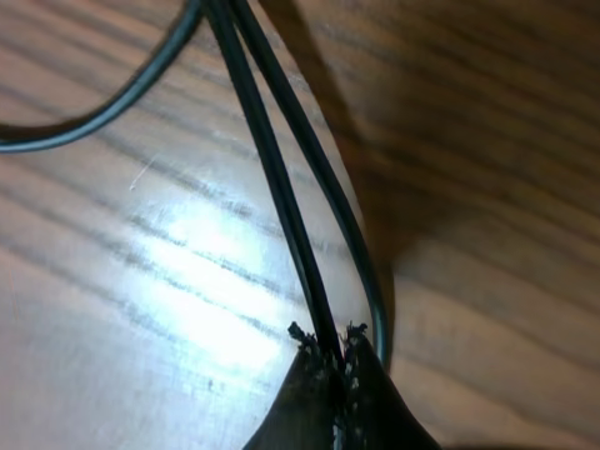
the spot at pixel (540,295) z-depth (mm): 113
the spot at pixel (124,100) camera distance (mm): 107
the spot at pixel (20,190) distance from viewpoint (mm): 121
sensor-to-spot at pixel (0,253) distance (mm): 130
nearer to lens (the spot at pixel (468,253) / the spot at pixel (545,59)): spot at pixel (545,59)
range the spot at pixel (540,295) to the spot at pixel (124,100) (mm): 127
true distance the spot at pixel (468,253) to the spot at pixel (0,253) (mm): 141
